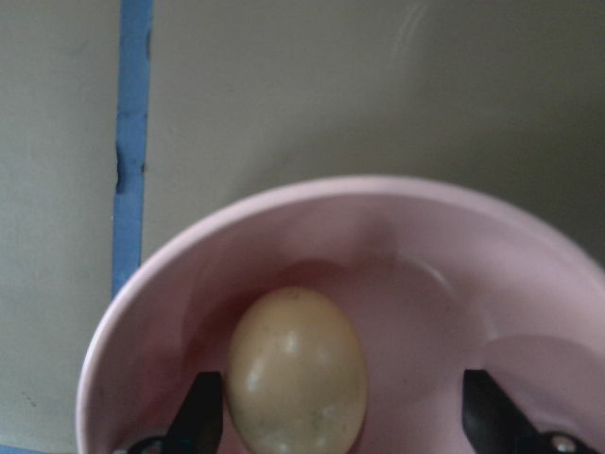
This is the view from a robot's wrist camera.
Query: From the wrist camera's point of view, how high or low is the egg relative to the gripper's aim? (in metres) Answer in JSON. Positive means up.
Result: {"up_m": 0.022}
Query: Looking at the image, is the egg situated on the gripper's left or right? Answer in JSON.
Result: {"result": "left"}
